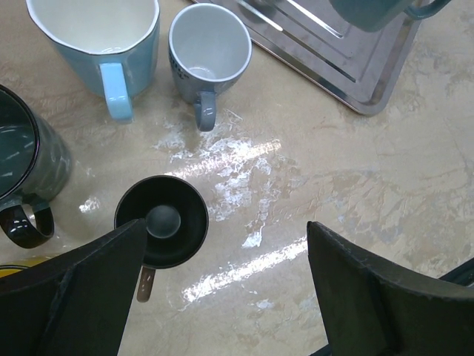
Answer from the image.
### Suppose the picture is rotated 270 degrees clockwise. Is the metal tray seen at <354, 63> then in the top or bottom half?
Top

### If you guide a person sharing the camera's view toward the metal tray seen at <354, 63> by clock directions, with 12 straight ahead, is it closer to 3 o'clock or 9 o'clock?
3 o'clock

